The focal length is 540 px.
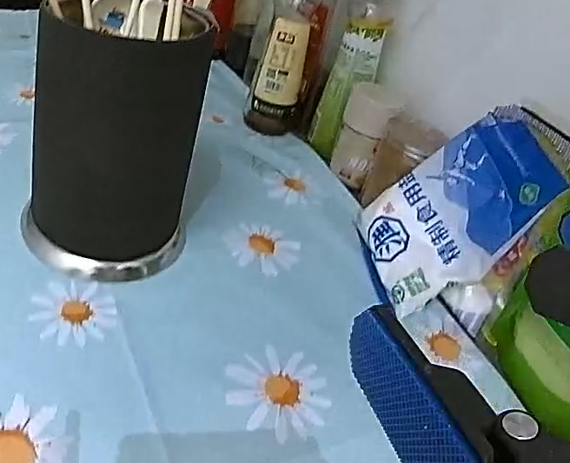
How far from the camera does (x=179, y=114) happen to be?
298mm

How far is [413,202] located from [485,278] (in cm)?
8.3

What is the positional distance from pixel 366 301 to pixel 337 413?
105 mm

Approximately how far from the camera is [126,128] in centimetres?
28.2

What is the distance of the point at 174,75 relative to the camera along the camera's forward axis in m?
0.275

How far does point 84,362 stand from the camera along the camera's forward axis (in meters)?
0.283

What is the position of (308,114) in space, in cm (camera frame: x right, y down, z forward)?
(2.8, -12.4, 57.1)

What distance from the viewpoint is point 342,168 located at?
19.91 inches

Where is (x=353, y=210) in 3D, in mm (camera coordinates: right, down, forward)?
(62, -18, 483)

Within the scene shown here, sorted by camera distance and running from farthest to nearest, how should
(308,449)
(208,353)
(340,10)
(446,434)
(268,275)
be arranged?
(340,10) > (268,275) > (208,353) > (308,449) > (446,434)

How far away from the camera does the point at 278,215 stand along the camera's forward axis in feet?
1.476

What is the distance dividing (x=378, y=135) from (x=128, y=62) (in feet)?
0.890

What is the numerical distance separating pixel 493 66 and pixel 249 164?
9.56 inches

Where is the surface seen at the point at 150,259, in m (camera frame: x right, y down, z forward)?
(-0.090, 0.019, 0.356)

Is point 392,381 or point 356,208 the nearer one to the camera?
point 392,381

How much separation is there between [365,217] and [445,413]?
35.9 centimetres

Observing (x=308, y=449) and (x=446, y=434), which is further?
(x=308, y=449)

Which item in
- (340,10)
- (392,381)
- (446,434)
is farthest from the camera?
(340,10)

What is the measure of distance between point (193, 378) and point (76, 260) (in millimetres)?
111

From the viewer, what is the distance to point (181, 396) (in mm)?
286

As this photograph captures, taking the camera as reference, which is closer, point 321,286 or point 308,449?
point 308,449

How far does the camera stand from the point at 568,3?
13.65 inches

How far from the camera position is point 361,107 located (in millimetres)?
469
